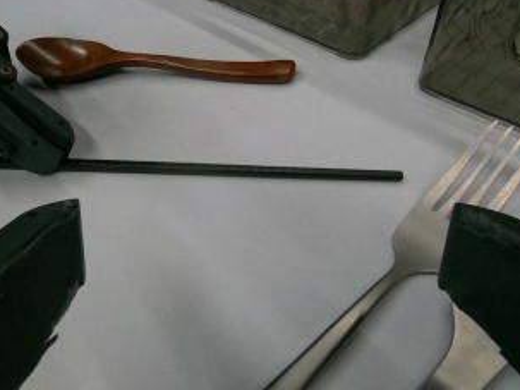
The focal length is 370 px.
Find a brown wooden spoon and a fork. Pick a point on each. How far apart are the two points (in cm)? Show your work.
Brown wooden spoon: pixel (64, 59), depth: about 23.4 cm
Fork: pixel (419, 237), depth: about 13.9 cm
Difference in the image plane: about 19.9 cm
Depth difference = 23.4 - 13.9 = 9.5 cm
Total distance = sqrt(difference in the image plane^2 + depth difference^2) = sqrt(19.9^2 + 9.5^2) = 22.1 cm
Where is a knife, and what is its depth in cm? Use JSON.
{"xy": [472, 363], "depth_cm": 11.0}
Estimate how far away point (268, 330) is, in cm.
12.6
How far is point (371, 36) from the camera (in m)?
0.208
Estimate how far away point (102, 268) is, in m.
0.152
